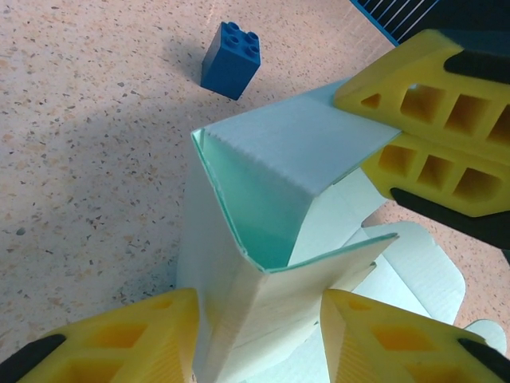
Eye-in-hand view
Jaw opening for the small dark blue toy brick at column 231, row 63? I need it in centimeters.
About 4.0 centimetres.

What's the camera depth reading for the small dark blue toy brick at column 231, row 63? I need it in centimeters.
About 22.1 centimetres.

